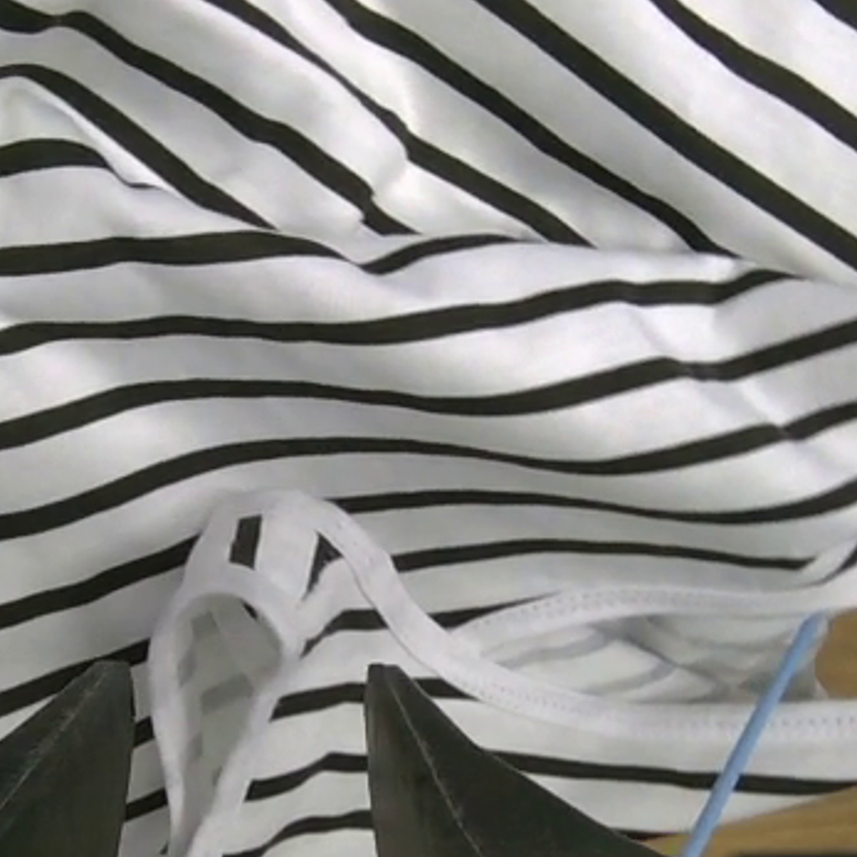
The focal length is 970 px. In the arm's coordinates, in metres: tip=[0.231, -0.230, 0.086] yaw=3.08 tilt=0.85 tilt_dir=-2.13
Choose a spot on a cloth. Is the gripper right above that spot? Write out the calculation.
Cloth: at (519, 334)
Going straight down, the gripper lands at: (102, 611)
Gap right in the picture ≈ 0.069 m
Gap up in the picture ≈ 0.057 m
Picture right, in the arm's axes = (cos(yaw), sin(yaw)) = (cos(3.08), sin(3.08)) = (-0.998, 0.062)
Picture up, in the arm's axes = (-sin(yaw), cos(yaw)) = (-0.062, -0.998)
Move = gap right × picture right + gap up × picture up = 0.069 × (-0.998, 0.062) + 0.057 × (-0.062, -0.998) = (-0.072, -0.053) m
Target = tip + move = (0.231, -0.230) + (-0.072, -0.053) = (0.159, -0.283) m
Distance to move = √((-0.072)² + (-0.053)²) = 0.089 m
Lined up (within 0.02 m)? 0.089 ≥ 0.02, so no
